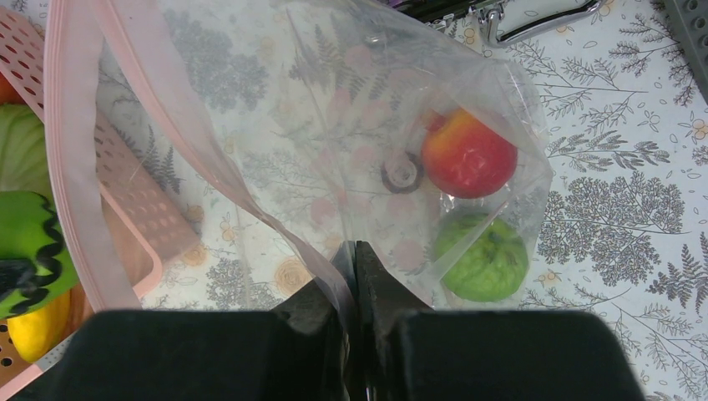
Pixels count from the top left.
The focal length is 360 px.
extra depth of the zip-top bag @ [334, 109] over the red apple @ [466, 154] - 2.4in
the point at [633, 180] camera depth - 12.7in
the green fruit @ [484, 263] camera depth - 10.9in
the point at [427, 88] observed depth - 12.5in
